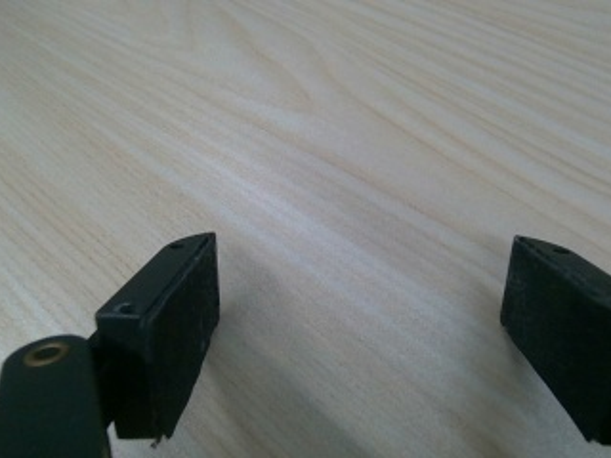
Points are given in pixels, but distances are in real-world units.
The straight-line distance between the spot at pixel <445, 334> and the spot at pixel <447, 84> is 3.6 inches.
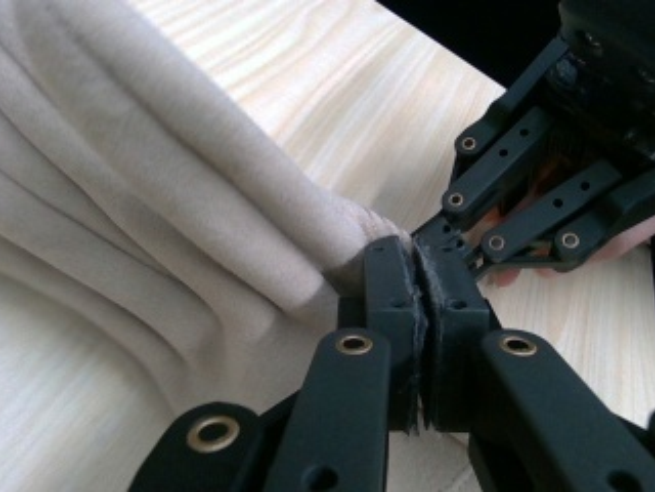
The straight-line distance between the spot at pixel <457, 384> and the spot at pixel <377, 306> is 0.8 inches.
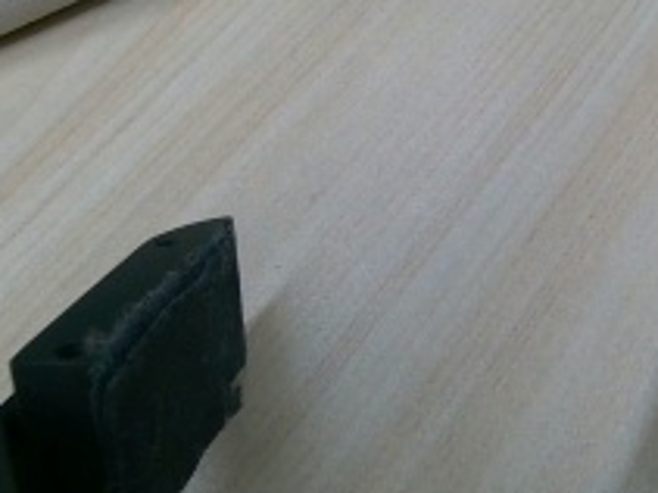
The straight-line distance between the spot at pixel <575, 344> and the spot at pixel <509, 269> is 0.6 inches.
